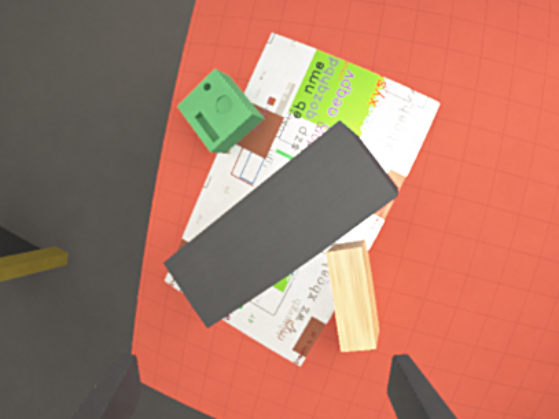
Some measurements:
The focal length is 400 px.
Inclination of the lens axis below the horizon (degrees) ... 72°
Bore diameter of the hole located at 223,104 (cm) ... 2.3 centimeters
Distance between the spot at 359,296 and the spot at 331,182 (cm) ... 15.7 centimeters
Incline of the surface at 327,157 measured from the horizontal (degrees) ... 0°
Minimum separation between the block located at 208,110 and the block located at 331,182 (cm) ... 8.8 centimeters
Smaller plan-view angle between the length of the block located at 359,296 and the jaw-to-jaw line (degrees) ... 79°
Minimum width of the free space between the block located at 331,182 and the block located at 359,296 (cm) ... 0.7 centimeters
